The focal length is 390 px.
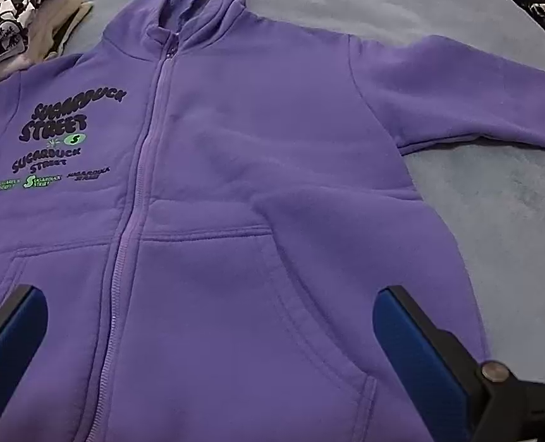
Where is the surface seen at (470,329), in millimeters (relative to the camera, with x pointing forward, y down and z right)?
(211, 69, 124)

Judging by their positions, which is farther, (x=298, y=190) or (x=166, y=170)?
(x=166, y=170)

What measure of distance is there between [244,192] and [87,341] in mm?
172

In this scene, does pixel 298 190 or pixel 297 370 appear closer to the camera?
pixel 297 370

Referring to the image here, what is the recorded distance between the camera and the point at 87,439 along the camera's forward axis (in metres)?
0.196

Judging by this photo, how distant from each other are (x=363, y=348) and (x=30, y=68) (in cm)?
53.8

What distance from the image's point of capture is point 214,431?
20.6 cm

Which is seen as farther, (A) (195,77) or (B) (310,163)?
(A) (195,77)

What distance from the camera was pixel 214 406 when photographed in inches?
8.58

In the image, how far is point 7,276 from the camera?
0.917ft

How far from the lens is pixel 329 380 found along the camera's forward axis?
0.225 metres

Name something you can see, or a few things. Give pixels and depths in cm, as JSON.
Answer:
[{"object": "purple zip hoodie", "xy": [210, 196], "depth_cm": 32.5}]

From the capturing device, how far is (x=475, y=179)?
0.324 m

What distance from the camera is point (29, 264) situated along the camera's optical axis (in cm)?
28.6

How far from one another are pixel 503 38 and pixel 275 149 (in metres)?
0.397

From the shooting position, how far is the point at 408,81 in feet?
1.278

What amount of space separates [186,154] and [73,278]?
0.158 meters

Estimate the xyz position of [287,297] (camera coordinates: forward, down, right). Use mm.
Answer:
(266, 53, 12)
